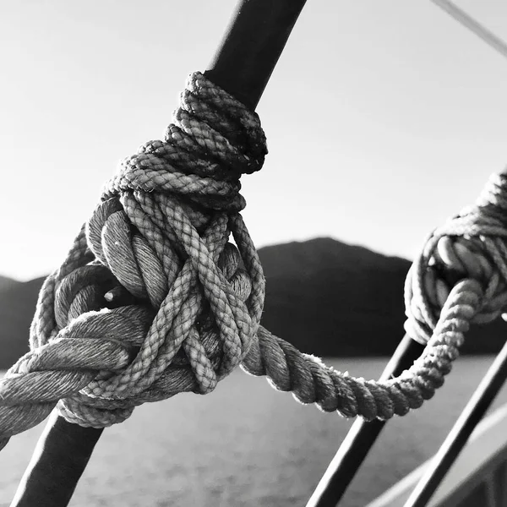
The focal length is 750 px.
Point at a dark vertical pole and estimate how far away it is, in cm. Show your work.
Pixel: (361, 436)
Edge pixels: (320, 505), (413, 341)
Size in pixels = √((413 - 320)² + (505 - 341)²) = 189 px
Physical size ≈ 25.0 cm
Distance from the camera = focal length · physical size / size in pixels = 750 · 25.0 / 189 = 99.2 cm
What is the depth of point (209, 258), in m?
0.679
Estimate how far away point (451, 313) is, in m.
0.936
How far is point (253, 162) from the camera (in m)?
0.714
